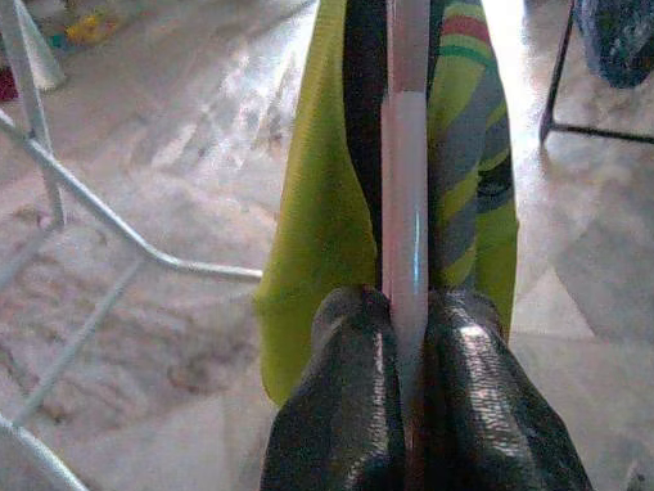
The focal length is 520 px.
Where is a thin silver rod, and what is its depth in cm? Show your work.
Location: (77, 339)
Endpoints: (14, 427), (139, 257)
Apparent size = sqrt((139 - 14)**2 + (427 - 257)**2) = 211 px
Real size ~ 30.2 cm
Distance = focal length * real size / apparent size = 520 * 30.2 / 211 = 74.4 cm
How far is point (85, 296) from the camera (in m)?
0.98
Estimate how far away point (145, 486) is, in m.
0.76
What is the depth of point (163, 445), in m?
0.79
